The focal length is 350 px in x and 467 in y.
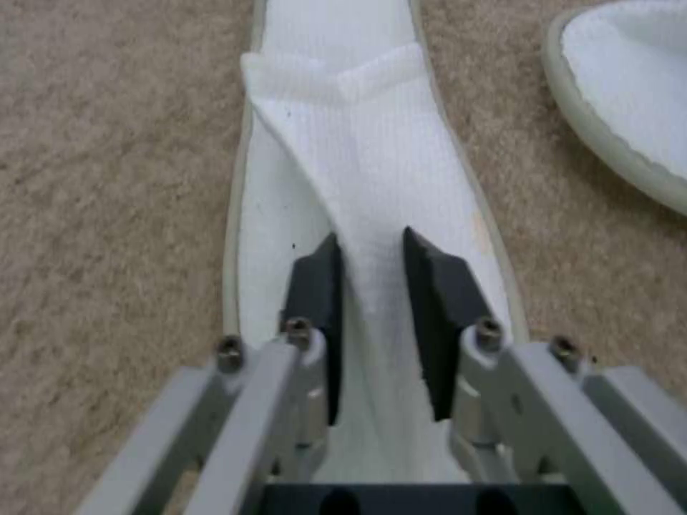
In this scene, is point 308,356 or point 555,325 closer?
point 308,356

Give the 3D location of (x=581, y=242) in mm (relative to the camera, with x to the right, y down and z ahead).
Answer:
(102, -5, 145)

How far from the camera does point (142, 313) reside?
0.444 feet

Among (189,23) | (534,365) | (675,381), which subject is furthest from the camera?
(189,23)

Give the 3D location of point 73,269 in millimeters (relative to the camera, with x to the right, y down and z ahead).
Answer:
(-115, 4, 143)

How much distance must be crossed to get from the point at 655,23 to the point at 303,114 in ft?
0.545

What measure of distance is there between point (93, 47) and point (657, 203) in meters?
0.302

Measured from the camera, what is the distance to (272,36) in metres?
0.171

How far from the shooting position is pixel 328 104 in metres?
0.156

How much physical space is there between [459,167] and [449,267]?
0.068 m

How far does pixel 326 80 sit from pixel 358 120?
0.80 inches

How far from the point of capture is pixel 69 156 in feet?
0.548

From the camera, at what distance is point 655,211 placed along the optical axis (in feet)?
0.495

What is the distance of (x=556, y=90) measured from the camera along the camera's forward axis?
160 millimetres

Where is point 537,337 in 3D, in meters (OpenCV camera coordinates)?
(0.075, 0.023, 0.131)

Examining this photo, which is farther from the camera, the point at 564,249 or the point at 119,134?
the point at 119,134

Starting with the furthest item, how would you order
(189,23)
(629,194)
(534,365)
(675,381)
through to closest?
1. (189,23)
2. (629,194)
3. (675,381)
4. (534,365)

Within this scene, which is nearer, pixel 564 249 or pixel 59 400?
pixel 59 400

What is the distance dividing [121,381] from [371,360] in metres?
0.093

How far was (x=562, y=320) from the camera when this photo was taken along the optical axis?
0.132 metres

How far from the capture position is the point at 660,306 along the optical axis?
0.438 feet

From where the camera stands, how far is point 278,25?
0.573ft

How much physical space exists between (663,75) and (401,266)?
0.437 feet
